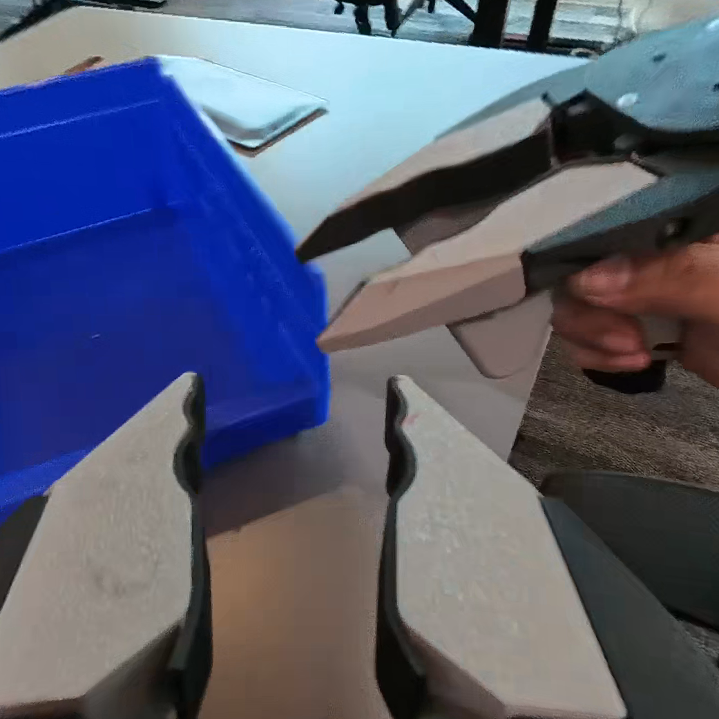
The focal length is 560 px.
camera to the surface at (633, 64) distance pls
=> 20.6 centimeters.
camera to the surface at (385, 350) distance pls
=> 35.2 centimeters.
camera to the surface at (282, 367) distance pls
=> 30.7 centimeters.
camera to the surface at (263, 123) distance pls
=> 55.5 centimeters.
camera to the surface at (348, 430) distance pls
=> 30.7 centimeters.
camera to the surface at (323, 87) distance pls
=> 62.8 centimeters.
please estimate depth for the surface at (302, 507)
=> 27.2 centimeters.
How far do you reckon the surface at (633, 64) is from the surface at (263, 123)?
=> 41.3 centimeters.
